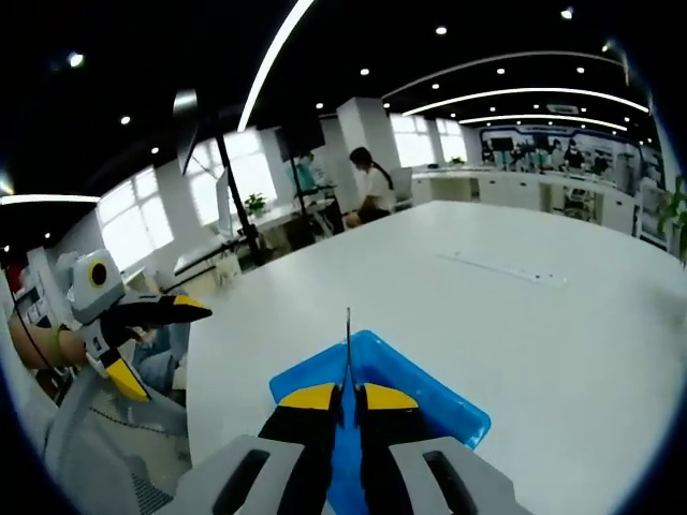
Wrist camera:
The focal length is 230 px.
The distance from the camera to the container seen at (435,402) is 16cm.
Between the point at (420,297) and the point at (253,152), the one that comes first in depth is the point at (420,297).
Comparing the point at (207,355) and the point at (396,99), the more distant object is the point at (396,99).
The point at (482,444) lies at roughly 13cm from the camera.
